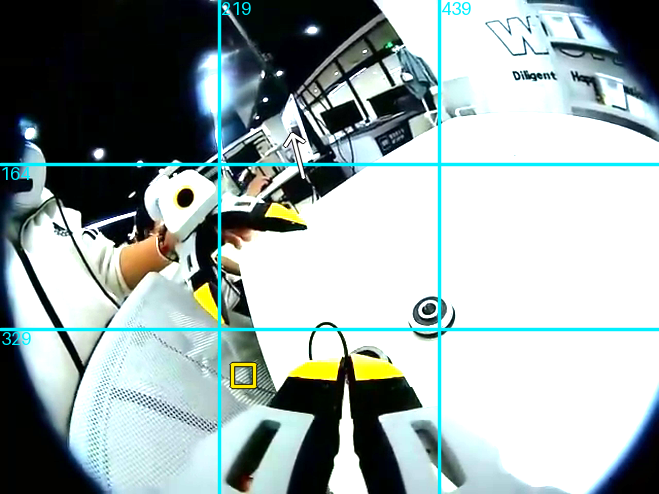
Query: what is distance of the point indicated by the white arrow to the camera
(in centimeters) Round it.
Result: 79 cm.
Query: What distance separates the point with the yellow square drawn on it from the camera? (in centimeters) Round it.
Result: 22 cm.
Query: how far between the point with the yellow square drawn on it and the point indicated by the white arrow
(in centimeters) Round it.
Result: 86 cm.
